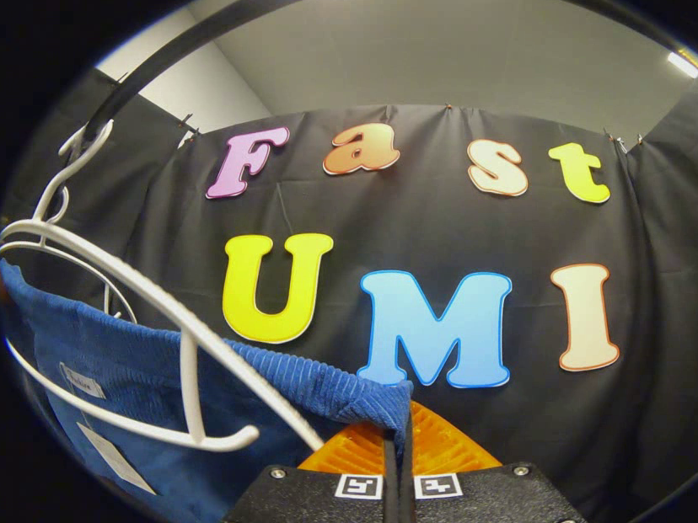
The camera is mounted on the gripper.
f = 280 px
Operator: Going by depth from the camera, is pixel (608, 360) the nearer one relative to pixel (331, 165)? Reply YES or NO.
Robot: YES
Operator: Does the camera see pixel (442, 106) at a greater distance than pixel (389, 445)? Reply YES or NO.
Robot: YES
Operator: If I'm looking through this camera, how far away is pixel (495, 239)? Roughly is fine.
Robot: 57 cm
